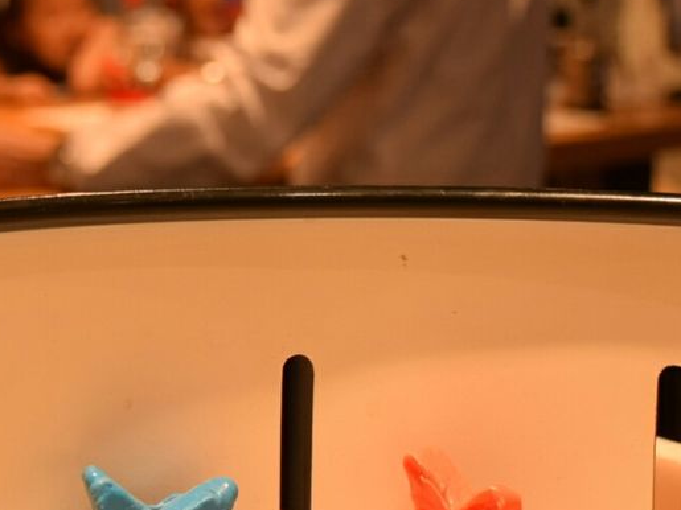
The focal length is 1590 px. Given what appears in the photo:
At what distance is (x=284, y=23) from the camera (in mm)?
1653

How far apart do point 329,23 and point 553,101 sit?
1754mm

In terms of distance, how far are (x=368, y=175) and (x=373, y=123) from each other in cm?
6

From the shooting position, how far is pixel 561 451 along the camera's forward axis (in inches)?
27.4

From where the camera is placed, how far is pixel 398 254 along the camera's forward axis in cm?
68

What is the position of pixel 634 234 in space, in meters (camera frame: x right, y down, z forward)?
(0.12, -0.01, 0.68)

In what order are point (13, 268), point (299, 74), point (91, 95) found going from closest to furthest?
1. point (13, 268)
2. point (299, 74)
3. point (91, 95)

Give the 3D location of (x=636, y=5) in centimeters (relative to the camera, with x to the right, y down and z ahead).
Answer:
(66, -56, 357)

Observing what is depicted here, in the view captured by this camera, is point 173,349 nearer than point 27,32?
Yes

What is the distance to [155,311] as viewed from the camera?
0.66 metres

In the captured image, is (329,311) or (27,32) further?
(27,32)

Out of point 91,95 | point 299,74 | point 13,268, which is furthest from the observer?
point 91,95

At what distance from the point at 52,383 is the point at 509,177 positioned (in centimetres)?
127

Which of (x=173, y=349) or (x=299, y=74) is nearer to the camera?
(x=173, y=349)

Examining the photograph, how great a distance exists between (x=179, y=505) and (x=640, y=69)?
2.99 metres

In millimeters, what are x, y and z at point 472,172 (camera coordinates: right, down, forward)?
(150, -94, 1822)

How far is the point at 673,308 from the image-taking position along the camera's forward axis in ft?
2.23

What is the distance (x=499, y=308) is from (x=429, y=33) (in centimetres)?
107

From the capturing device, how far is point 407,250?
0.68m

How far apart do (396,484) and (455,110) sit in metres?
1.12

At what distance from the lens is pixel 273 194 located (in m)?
0.66

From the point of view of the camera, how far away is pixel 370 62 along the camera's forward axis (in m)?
1.77

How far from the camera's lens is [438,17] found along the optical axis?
5.64 feet
